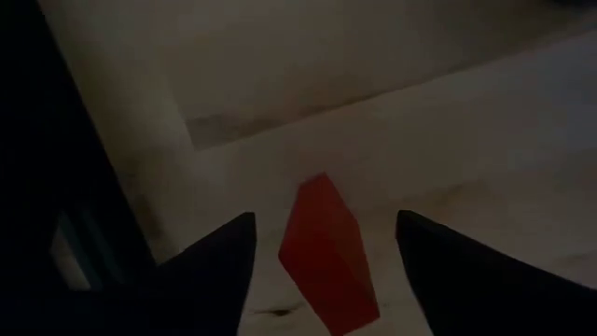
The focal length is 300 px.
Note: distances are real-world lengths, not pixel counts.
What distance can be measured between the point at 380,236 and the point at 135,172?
12.4 centimetres

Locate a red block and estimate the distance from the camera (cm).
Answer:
(326,252), 8.4 cm

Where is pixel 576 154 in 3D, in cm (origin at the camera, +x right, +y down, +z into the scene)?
(11.7, -0.7, 12.7)

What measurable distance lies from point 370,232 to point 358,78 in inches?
2.82

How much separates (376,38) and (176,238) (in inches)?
5.31

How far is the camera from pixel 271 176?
14.3 cm

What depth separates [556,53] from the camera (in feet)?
0.386

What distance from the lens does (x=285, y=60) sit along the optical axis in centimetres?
12.8

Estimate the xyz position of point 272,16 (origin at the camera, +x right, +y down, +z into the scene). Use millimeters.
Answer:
(-11, -64, 124)

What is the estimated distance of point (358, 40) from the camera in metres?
0.123

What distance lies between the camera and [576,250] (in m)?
0.138

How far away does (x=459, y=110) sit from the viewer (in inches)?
4.99

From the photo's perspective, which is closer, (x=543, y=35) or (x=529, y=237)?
(x=543, y=35)

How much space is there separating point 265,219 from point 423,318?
9.7 cm

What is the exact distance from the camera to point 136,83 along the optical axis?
0.449 ft

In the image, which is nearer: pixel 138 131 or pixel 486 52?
pixel 486 52

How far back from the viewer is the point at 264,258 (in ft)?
0.508

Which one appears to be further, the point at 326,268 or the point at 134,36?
the point at 134,36
